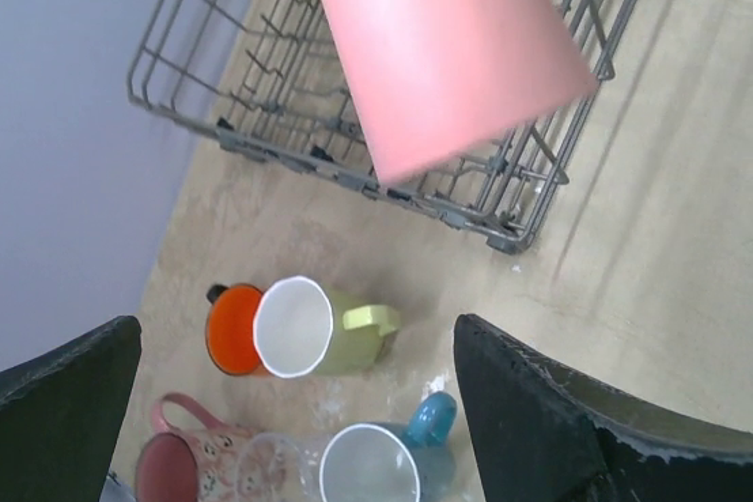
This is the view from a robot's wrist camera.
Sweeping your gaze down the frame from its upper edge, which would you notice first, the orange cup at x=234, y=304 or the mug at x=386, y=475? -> the orange cup
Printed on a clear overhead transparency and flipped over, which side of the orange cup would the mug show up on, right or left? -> left
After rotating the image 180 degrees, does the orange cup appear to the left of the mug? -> no
